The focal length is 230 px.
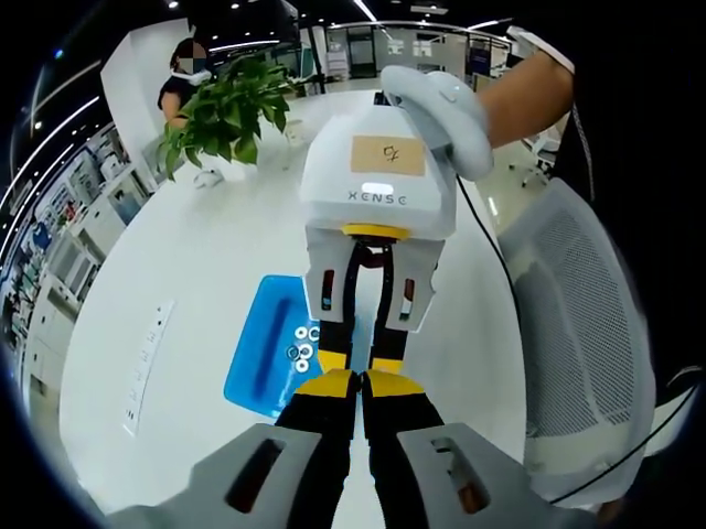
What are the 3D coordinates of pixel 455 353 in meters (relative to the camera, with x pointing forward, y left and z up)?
(0.254, -0.119, -0.107)

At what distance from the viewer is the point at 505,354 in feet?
0.788

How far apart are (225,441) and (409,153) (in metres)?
0.343

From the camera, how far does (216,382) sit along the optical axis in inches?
9.75

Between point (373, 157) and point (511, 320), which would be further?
point (511, 320)

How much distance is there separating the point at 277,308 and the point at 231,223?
270mm

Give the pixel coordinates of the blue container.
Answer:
(256, 369)

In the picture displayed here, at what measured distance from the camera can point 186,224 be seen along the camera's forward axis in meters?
0.485

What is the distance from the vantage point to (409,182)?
2.79 inches

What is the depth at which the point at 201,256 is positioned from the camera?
40.1 cm

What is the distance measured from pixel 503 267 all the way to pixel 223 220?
56.9cm

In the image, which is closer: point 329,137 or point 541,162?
point 329,137

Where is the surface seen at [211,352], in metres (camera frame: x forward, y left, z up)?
(0.276, 0.215, -0.126)

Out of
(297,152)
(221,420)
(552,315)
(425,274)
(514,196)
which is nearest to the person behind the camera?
(425,274)

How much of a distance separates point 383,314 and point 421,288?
0.031 m

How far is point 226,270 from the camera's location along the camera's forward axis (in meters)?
0.370

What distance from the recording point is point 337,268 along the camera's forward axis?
0.146m

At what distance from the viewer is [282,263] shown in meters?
0.368
